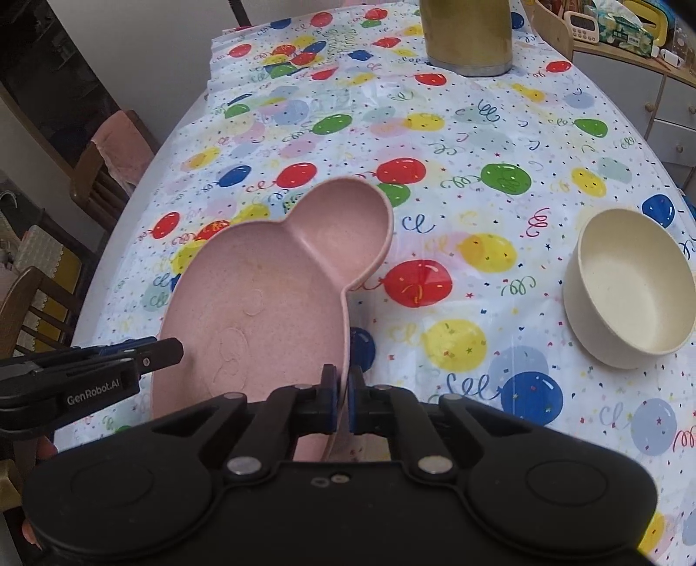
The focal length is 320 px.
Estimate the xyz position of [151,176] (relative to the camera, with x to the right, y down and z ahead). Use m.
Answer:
(-0.328, -0.206, 0.464)

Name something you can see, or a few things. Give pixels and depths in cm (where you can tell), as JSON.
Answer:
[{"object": "pink mouse-shaped plate", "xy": [260, 296], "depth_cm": 19.5}, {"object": "olive jug", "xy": [467, 34], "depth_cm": 31.7}, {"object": "cream bowl", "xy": [631, 286]}]

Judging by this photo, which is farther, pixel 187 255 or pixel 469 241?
pixel 187 255

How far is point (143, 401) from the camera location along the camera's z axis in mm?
262

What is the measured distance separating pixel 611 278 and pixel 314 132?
0.370m

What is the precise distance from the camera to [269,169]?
362 mm

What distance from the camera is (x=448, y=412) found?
0.083 meters

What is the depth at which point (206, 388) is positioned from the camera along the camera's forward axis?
0.193 metres

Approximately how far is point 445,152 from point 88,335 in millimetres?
485

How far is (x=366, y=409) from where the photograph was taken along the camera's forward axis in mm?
95

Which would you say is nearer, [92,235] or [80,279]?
[80,279]

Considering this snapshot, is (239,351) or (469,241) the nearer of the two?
(239,351)

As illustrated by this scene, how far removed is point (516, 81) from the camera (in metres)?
0.341

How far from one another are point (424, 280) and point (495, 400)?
105 mm

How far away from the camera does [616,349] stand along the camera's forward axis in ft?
0.481

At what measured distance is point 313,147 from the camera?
14.20 inches

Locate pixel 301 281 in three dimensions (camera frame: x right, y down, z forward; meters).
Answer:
(-0.023, -0.009, 0.185)

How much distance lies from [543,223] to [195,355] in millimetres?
296
